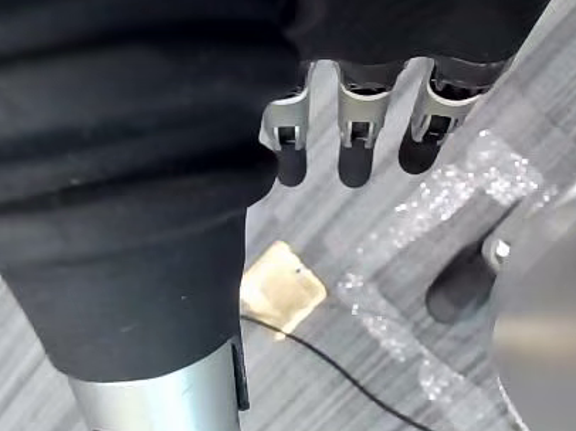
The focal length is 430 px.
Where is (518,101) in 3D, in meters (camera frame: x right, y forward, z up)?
(0.304, 0.595, 0.148)

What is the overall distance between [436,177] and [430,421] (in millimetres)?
337

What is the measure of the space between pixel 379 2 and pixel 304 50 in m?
0.015

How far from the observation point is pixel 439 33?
8.7 cm

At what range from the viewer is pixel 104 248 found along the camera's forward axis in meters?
0.055

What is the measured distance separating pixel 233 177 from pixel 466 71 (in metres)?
0.075

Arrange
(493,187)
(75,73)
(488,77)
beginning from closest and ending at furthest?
1. (75,73)
2. (488,77)
3. (493,187)

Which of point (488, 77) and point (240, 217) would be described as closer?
point (240, 217)

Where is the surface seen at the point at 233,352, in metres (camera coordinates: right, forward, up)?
(-0.010, 0.074, -0.024)

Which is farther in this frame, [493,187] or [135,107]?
[493,187]

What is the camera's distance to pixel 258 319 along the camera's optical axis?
651 millimetres

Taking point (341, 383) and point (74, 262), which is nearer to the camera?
point (74, 262)

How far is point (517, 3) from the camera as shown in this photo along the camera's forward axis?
8.1 centimetres

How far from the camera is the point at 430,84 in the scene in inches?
5.12

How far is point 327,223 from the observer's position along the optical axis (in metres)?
0.632

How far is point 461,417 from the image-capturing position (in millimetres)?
548

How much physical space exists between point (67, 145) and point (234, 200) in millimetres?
22

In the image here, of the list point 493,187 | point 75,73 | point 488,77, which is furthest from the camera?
point 493,187

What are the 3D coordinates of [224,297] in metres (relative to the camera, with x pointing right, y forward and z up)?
(-0.010, 0.069, -0.013)

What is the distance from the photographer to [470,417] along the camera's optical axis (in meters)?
0.545

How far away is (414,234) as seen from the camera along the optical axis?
593 mm

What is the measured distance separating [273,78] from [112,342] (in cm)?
4.4

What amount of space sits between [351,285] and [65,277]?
1.892ft
